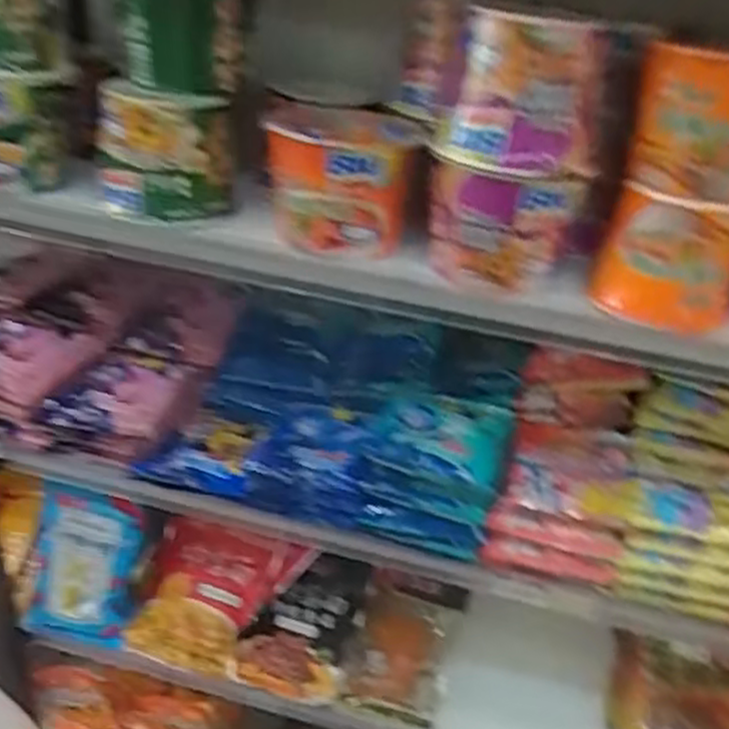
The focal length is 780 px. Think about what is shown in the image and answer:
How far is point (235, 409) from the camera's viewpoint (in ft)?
3.26

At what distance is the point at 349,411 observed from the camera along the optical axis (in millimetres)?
916

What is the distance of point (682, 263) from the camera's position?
65.0 centimetres

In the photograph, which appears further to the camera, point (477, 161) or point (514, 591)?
point (514, 591)

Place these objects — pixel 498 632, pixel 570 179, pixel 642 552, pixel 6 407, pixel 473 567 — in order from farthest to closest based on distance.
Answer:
pixel 498 632
pixel 6 407
pixel 473 567
pixel 642 552
pixel 570 179

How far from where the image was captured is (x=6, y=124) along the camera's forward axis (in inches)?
30.75

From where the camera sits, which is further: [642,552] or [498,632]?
[498,632]

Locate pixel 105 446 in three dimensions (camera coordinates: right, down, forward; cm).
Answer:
(-28.7, 9.2, 87.2)

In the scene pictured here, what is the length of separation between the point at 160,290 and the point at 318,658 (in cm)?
54.3

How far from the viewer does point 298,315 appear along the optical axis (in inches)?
36.20

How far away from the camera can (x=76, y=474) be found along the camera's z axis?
0.93 meters

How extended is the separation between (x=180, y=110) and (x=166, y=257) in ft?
0.45

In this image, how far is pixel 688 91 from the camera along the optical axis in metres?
0.60

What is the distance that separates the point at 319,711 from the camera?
98.8 centimetres

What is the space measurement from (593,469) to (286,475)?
1.049ft

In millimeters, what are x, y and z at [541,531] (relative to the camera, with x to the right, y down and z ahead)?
(172, 162, 743)

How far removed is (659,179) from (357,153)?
0.819 feet

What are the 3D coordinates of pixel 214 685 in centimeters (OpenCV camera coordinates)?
(-20.1, 43.1, 102.4)

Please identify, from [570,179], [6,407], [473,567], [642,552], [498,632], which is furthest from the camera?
[498,632]

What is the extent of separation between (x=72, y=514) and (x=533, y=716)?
0.66m

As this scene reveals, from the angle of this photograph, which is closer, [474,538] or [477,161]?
[477,161]

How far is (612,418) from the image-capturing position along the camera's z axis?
0.84 metres

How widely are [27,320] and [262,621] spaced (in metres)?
0.50
